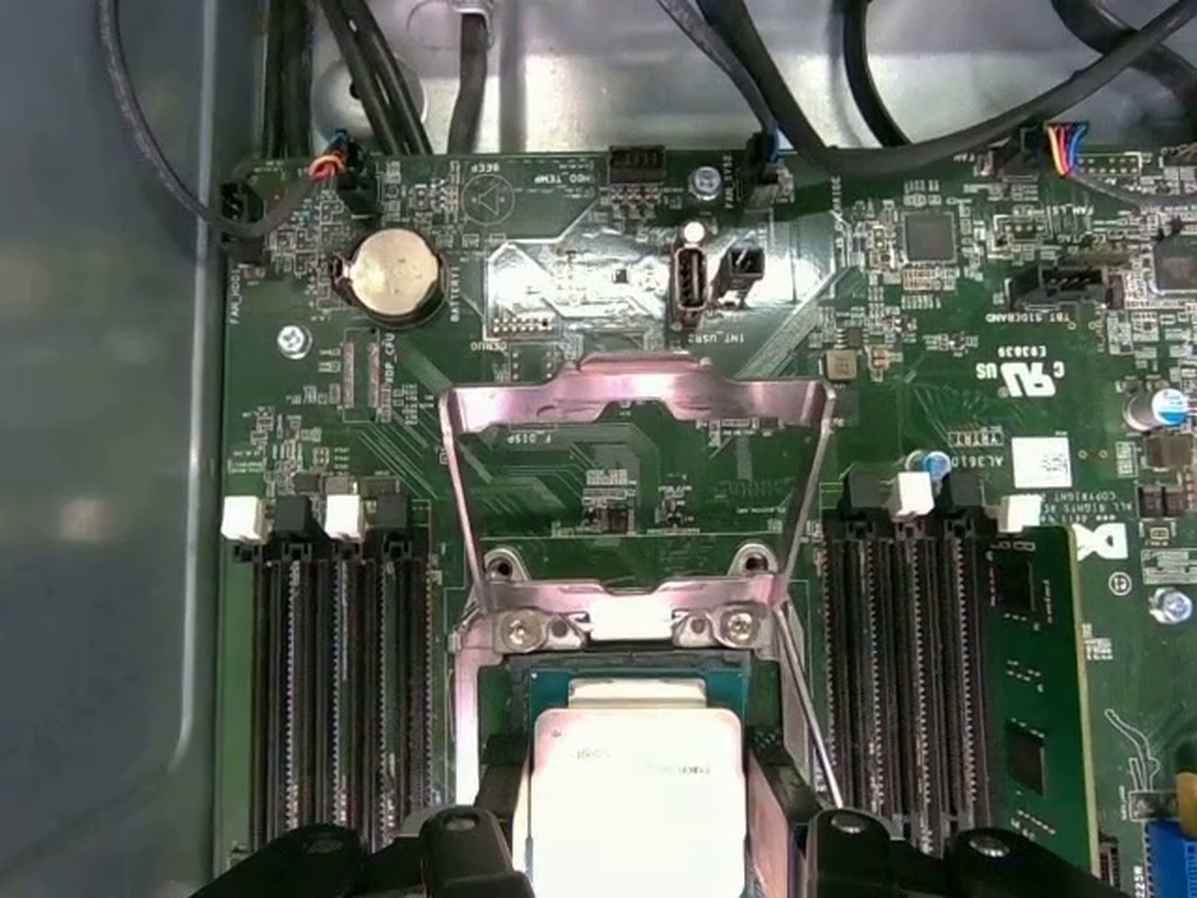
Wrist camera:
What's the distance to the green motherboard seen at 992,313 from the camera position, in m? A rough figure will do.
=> 0.17 metres
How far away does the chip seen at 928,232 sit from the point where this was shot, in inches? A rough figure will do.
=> 7 inches
